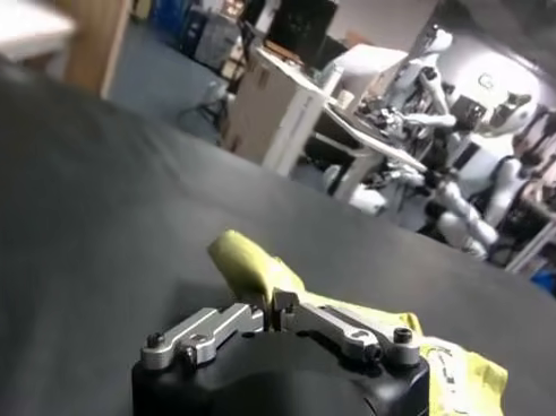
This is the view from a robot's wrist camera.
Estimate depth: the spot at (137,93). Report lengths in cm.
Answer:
331.0
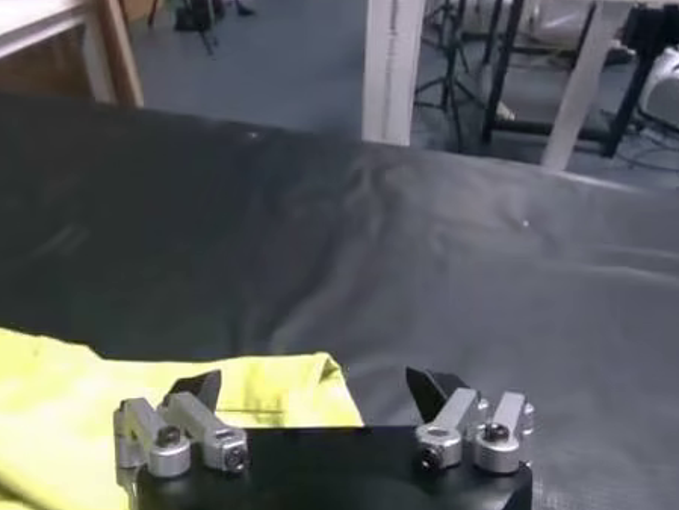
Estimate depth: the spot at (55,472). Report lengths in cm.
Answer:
21.9
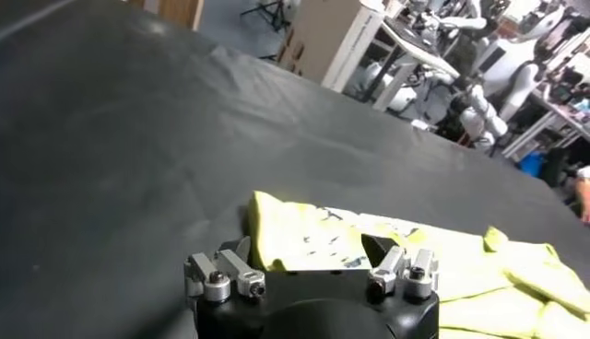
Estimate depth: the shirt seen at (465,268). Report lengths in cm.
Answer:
39.4
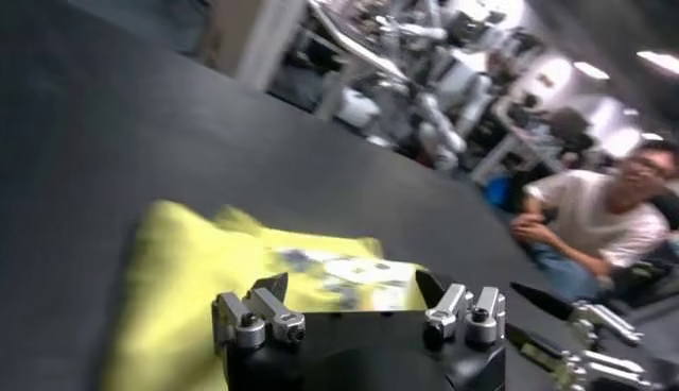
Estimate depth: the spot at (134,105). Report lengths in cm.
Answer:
38.0
